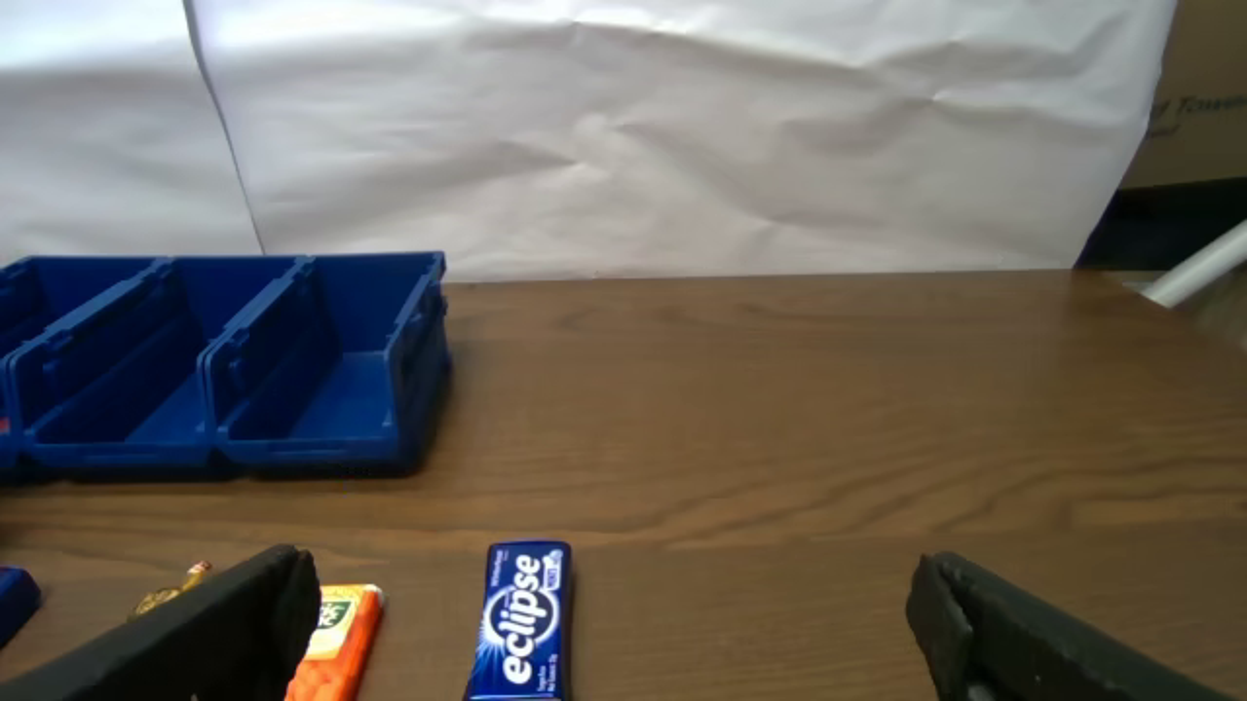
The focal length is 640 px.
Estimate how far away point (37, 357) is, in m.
0.336
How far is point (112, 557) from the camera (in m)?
0.316
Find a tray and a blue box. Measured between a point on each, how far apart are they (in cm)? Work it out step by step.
Tray: at (421, 370), depth ≈ 39.4 cm
Blue box: at (521, 622), depth ≈ 26.0 cm
Offset across the image ≈ 12.9 cm
Depth offset = 39.4 - 26.0 = 13.4 cm
Total distance = √(offset across the image² + depth offset²) = √(12.9² + 13.4²) = 18.6 cm
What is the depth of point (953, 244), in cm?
62.9
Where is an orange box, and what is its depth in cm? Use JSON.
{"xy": [343, 624], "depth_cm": 26.8}
